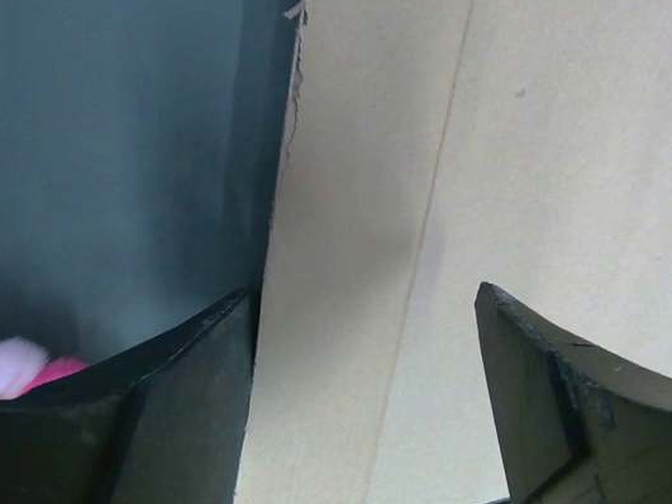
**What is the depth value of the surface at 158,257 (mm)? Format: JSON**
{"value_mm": 140}

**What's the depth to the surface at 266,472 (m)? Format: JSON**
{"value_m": 0.178}

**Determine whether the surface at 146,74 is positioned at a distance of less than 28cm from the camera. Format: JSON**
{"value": true}

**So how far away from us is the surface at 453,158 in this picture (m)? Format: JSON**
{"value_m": 0.162}

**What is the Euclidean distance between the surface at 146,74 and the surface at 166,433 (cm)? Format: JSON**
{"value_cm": 8.5}

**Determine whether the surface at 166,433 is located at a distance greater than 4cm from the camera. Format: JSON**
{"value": true}

